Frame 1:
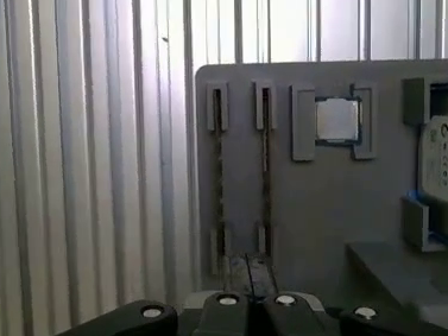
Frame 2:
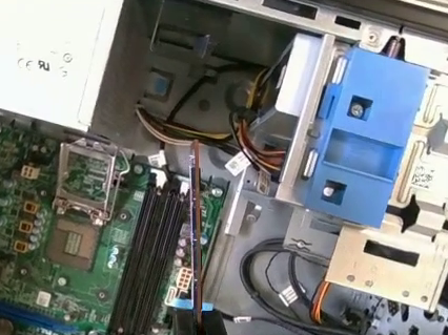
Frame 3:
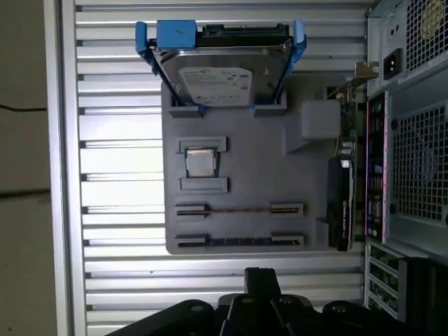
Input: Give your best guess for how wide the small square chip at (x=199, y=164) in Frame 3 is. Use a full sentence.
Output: The span of the small square chip at (x=199, y=164) in Frame 3 from edge to edge is 3.5 cm.
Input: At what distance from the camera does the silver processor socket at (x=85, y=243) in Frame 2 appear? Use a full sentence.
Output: Measured from the camera, the silver processor socket at (x=85, y=243) in Frame 2 is 37.3 cm away.
